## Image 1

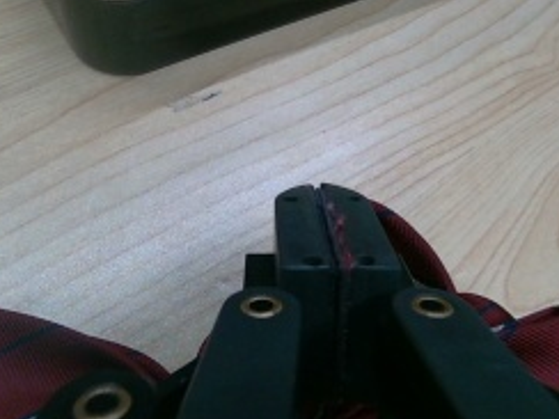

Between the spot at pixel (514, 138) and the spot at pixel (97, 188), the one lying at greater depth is the spot at pixel (514, 138).
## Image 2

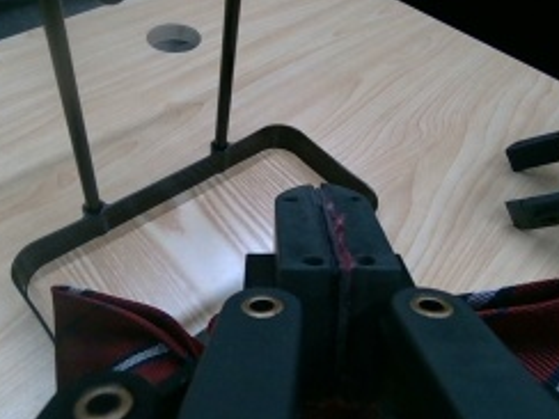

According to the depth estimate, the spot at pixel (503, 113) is forty-four centimetres from the camera.
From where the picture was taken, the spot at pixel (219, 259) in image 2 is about twenty-nine centimetres away.
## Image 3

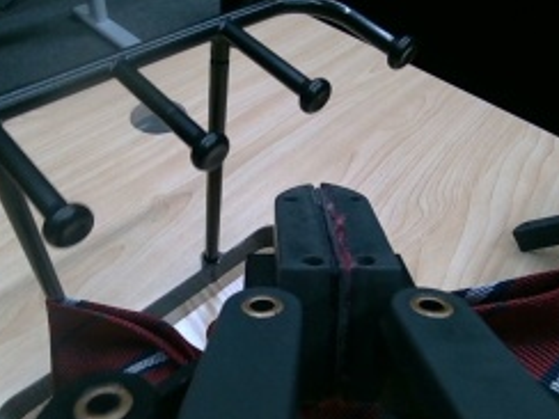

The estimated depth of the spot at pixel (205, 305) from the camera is thirty centimetres.
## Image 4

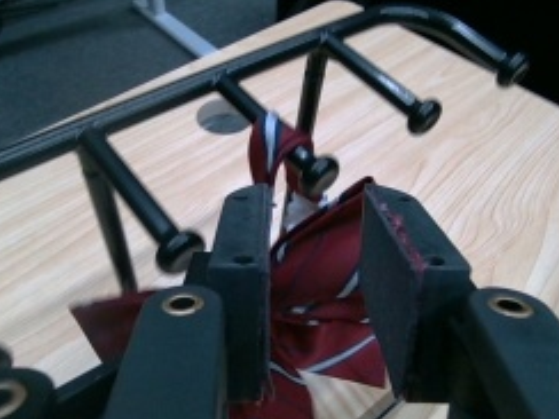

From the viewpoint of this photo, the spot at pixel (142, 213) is twelve centimetres away.
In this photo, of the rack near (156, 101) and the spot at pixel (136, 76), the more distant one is the spot at pixel (136, 76).
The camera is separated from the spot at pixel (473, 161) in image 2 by thirty-nine centimetres.
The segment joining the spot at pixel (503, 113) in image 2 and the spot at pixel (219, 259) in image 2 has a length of thirty centimetres.
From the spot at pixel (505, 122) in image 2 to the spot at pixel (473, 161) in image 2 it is seven centimetres.
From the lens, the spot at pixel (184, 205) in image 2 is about thirty-one centimetres away.
